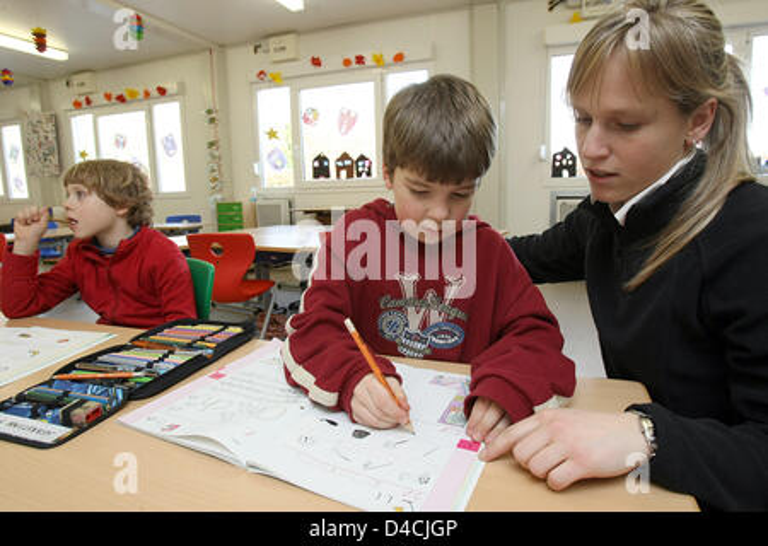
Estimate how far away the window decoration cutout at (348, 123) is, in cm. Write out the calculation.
Opposite edges: (346, 108), (346, 135)
Real span across the line of sight ≈ 31.8 cm
Apparent span = 135 − 108 = 27 px
Focal length ≈ 450 px
Distance from the camera = focal length × real span ÷ apparent span = 450 × 31.8 ÷ 27 = 530.0 cm
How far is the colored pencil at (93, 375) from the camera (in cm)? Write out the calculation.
Opposite edges: (53, 376), (144, 375)
Real span across the line of sight ≈ 13.8 cm
Apparent span = √((144 − 53)² + (376 − 375)²) = 91 px
Distance from the camera = focal length × real span ÷ apparent span = 450 × 13.8 ÷ 91 = 68.2 cm
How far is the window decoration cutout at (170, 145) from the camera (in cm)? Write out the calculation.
Opposite edges: (165, 135), (174, 156)
Real span across the line of sight ≈ 31.1 cm
Apparent span = √((174 − 165)² + (156 − 135)²) = 23 px
Distance from the camera = focal length × real span ÷ apparent span = 450 × 31.1 ÷ 23 = 608.5 cm
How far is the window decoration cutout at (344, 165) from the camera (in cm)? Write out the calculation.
Opposite edges: (344, 152), (344, 178)
Real span across the line of sight ≈ 31.4 cm
Apparent span = 178 − 152 = 26 px
Distance from the camera = focal length × real span ÷ apparent span = 450 × 31.4 ÷ 26 = 543.5 cm
